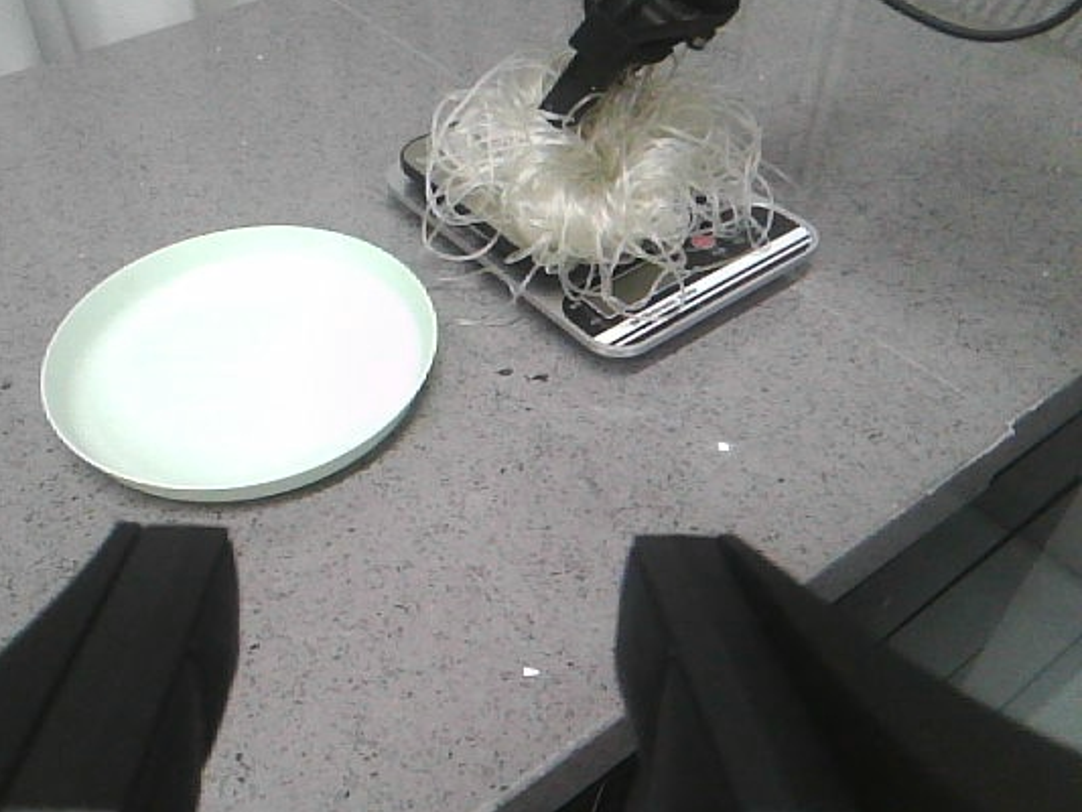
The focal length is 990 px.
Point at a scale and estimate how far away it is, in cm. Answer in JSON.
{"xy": [727, 268], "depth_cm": 48.8}
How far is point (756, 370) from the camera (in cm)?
46.5
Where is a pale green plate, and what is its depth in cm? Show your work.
Location: (240, 364)
Edge pixels: (42, 397), (435, 331)
Apparent size = sqrt((435 - 42)**2 + (397 - 331)**2) = 399 px
Actual size ~ 17.9 cm
Distance = focal length * actual size / apparent size = 990 * 17.9 / 399 = 44.4 cm
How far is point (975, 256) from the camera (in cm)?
51.9
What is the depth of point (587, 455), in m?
0.43
